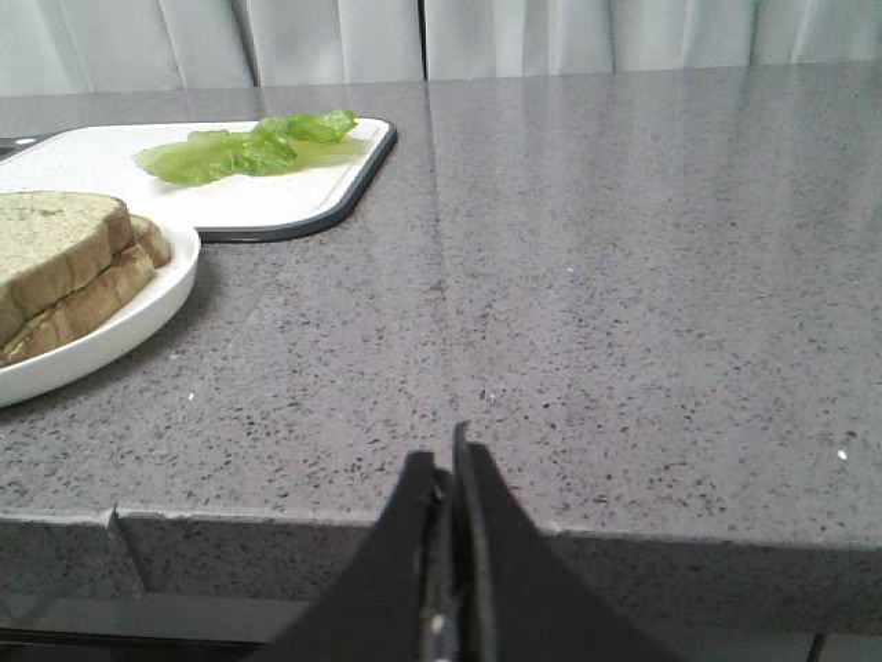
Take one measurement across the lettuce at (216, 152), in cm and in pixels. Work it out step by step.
Physical span ≈ 13.5 cm
Edges: (137, 163), (342, 137)
Span in pixels = √((342 − 137)² + (163 − 137)²) = 207 px
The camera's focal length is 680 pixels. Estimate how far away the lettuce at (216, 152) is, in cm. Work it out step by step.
Distance from the camera = focal length × physical span ÷ span in pixels = 680 × 13.5 ÷ 207 = 44.3 cm
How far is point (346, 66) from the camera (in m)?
0.76
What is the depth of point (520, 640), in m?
0.06
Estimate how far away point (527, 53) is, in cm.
73.1
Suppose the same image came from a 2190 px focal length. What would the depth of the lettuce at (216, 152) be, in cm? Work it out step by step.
Distance from the camera = focal length × physical span ÷ span in pixels = 2190 × 13.5 ÷ 207 = 142.8 cm
